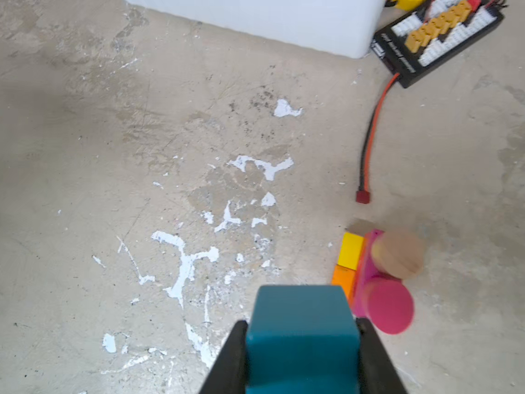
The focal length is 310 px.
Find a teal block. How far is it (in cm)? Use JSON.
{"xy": [302, 338], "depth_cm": 7.7}
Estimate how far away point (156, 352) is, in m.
0.287
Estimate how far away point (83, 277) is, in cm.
30.8
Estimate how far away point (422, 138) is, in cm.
33.4
